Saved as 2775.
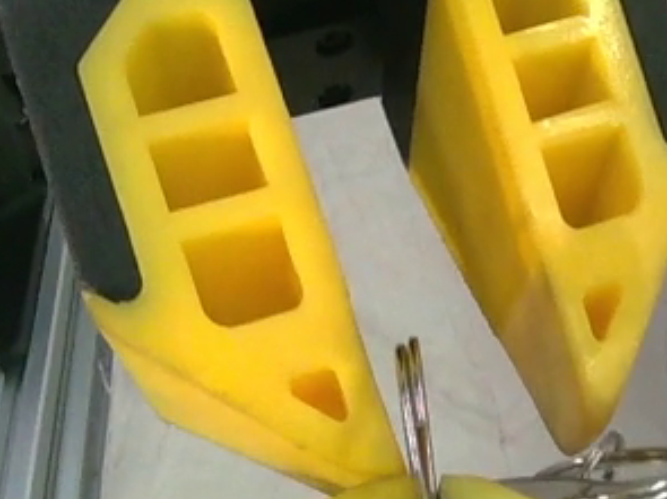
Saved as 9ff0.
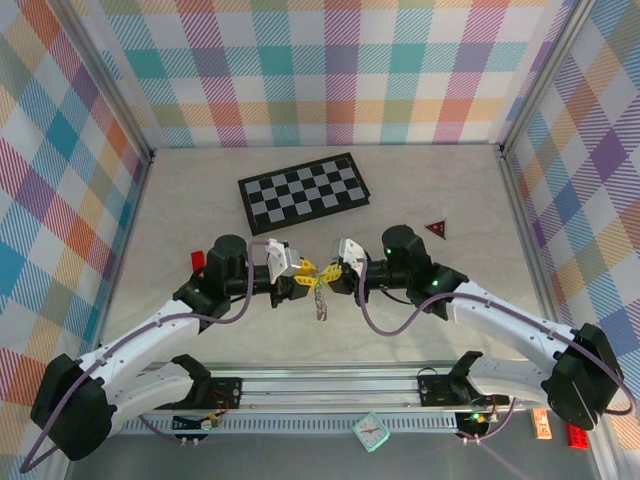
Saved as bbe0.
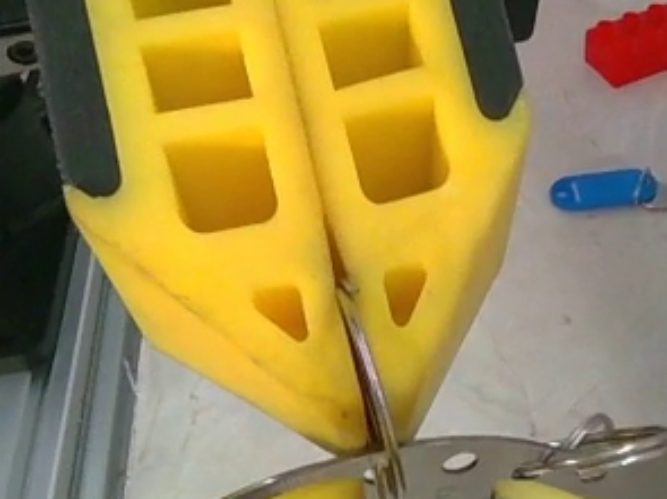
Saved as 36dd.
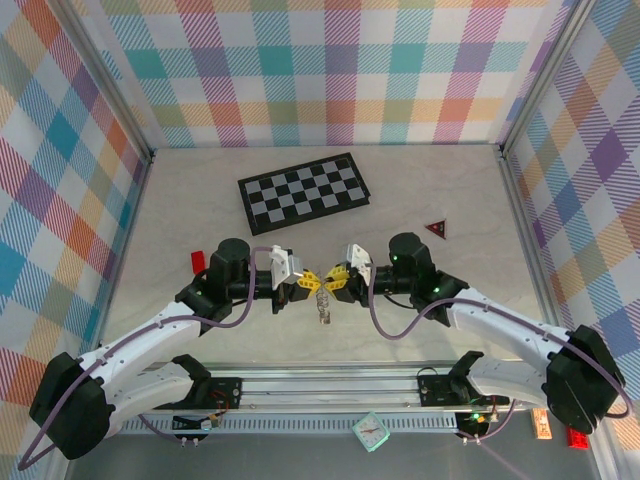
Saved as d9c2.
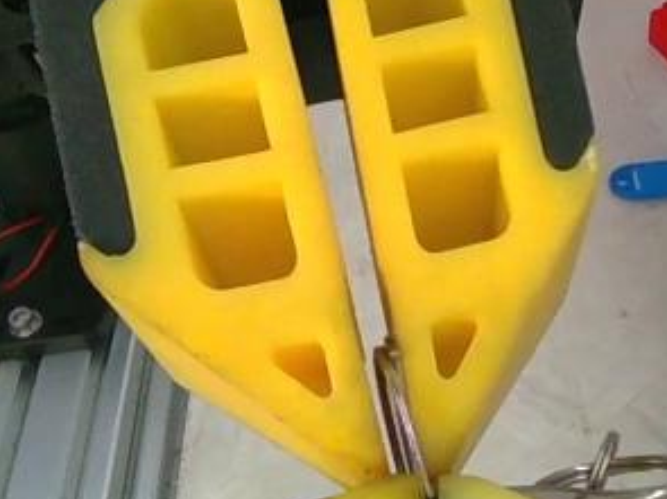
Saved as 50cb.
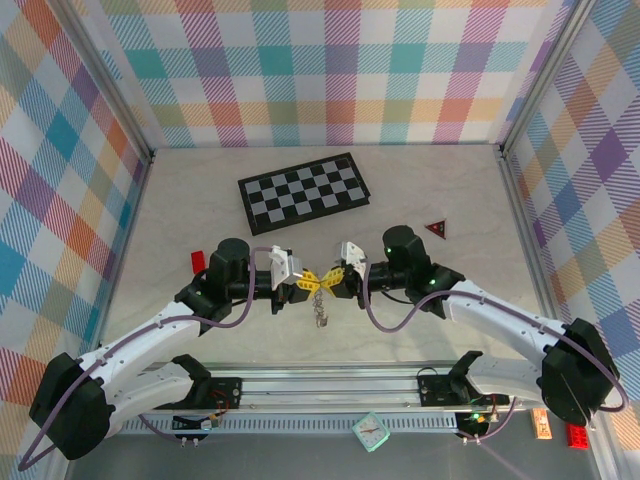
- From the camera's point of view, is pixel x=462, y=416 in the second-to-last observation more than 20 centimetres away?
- No.
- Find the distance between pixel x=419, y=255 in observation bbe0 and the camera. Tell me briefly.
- The depth is 9 centimetres.
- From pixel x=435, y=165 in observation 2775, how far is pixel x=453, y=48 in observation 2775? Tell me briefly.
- I'd say 3 centimetres.
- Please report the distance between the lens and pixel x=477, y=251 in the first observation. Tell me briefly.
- The camera is 12 centimetres from pixel x=477, y=251 in the first observation.
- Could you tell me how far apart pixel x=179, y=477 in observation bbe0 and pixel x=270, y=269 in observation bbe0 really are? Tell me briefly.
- Somewhere around 26 centimetres.
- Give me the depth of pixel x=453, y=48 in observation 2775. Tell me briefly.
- 11 centimetres.
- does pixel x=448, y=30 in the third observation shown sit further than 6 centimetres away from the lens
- Yes.
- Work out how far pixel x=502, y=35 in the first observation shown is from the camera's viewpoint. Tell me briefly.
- Close to 10 centimetres.
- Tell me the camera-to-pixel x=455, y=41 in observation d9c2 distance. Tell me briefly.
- Maybe 9 centimetres.
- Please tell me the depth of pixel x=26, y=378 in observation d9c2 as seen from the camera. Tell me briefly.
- Approximately 39 centimetres.
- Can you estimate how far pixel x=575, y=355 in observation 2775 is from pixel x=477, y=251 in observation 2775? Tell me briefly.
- Around 3 centimetres.
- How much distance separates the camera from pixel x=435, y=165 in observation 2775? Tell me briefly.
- It's about 13 centimetres away.
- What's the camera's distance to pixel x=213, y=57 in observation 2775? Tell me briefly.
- The depth is 10 centimetres.
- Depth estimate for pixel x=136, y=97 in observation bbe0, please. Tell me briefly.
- Looks like 9 centimetres.
